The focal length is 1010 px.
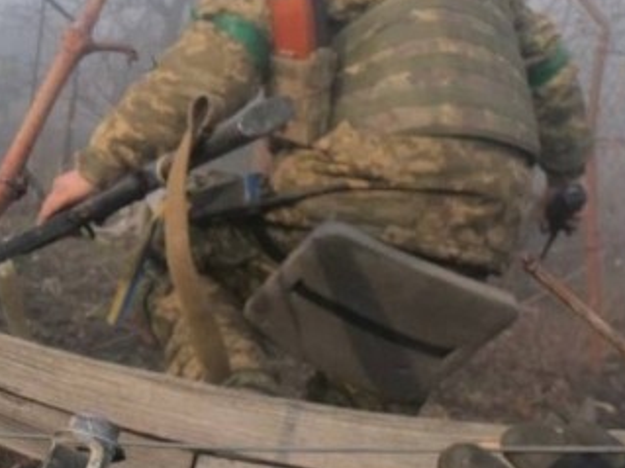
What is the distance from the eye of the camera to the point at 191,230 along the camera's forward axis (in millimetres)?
2638

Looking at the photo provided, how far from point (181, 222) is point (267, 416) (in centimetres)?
49

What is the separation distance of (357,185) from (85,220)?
0.69 m

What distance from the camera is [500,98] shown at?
8.29 feet

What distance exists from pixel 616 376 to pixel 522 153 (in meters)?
3.45

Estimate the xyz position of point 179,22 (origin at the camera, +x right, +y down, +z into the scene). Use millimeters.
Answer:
(-3042, -4828, 22840)

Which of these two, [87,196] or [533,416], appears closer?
[87,196]

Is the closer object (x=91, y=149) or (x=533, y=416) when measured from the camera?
(x=91, y=149)

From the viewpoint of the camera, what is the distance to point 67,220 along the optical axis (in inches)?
84.9

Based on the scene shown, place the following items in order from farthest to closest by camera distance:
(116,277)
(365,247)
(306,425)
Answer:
(116,277)
(365,247)
(306,425)

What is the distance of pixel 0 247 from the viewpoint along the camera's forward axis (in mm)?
2312

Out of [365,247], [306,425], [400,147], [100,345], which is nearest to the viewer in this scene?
[306,425]

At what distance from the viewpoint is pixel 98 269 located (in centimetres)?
622

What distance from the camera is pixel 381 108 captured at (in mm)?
2466

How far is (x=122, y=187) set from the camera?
6.90 feet

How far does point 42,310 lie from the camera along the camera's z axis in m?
5.03

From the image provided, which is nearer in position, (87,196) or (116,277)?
(87,196)

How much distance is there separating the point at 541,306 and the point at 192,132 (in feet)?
15.7

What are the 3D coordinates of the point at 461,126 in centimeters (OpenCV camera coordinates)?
(34, -25, 244)

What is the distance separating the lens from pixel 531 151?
8.60ft

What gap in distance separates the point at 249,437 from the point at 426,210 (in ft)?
3.53

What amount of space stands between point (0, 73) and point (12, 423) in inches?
605

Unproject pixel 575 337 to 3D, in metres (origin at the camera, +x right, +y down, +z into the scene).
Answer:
(1.41, 0.57, 5.89)
